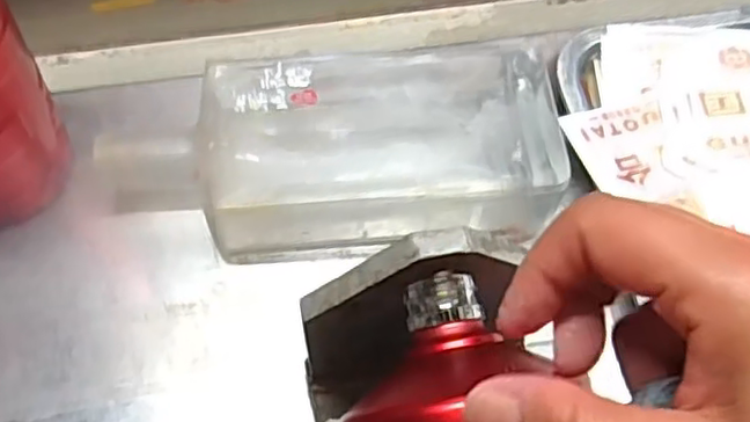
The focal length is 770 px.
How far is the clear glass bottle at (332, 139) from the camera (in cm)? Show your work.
Opposite edges: (108, 172), (565, 139)
Physical span ~ 23.3 cm
Apparent span = sqrt((565 - 108)**2 + (172 - 139)**2) = 458 px
Distance = focal length * physical span / apparent span = 770 * 23.3 / 458 = 39.2 cm
